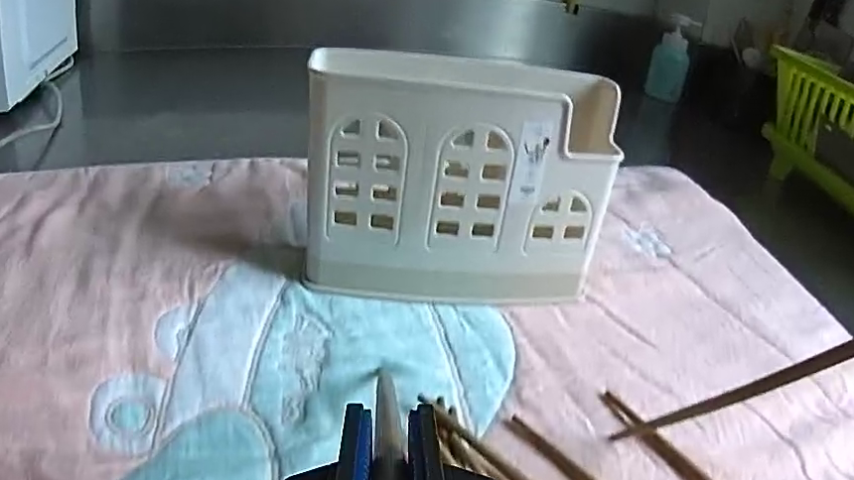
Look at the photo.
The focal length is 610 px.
the cream plastic holder width estimate: 7 inches
distance the cream plastic holder @ (462, 180) to the thin wooden stick @ (698, 479): 8 inches
the thin wooden stick @ (698, 479) vs the cream plastic holder nearer: the thin wooden stick
